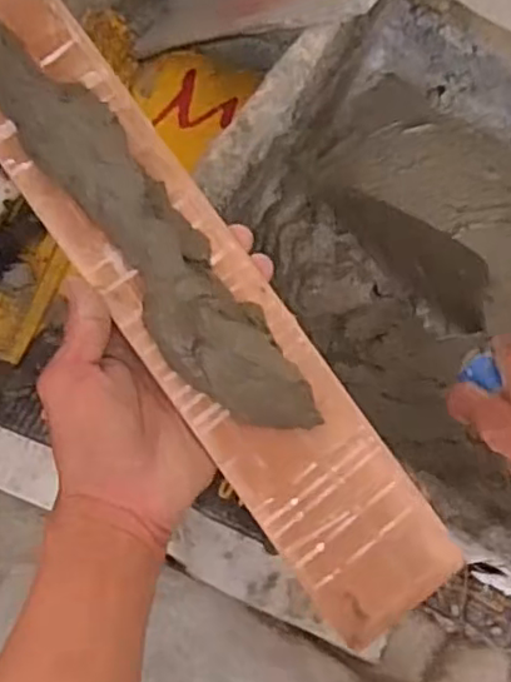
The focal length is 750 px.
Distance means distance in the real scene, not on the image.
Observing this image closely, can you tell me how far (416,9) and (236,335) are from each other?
42.3 centimetres

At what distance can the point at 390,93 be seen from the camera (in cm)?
71.8

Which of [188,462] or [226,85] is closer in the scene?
[188,462]

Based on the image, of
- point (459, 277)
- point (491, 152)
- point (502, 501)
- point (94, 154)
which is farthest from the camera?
point (491, 152)

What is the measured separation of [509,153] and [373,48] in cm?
15.7

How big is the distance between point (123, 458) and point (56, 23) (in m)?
0.242

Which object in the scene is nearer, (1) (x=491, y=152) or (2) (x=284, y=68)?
(2) (x=284, y=68)

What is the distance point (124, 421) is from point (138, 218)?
0.333ft

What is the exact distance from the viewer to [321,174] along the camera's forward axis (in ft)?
2.223

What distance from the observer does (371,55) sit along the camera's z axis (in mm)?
710

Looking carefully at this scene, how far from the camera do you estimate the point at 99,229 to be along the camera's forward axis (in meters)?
0.400

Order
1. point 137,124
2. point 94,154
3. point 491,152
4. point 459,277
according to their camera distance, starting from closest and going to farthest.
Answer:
point 94,154, point 137,124, point 459,277, point 491,152

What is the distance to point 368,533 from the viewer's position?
15.53 inches

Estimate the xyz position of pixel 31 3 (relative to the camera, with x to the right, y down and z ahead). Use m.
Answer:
(-0.122, -0.184, 0.416)

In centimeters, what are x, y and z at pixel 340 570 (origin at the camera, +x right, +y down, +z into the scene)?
(4.4, 11.9, 38.9)

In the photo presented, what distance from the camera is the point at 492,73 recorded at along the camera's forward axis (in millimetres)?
644

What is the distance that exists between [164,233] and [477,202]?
0.387 meters

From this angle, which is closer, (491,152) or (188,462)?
(188,462)

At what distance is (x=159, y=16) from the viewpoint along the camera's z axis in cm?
75.1

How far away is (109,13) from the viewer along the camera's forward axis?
699mm

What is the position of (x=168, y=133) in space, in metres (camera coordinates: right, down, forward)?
(-0.083, -0.199, 0.728)

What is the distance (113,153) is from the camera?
373 mm

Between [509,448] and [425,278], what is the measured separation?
163 millimetres
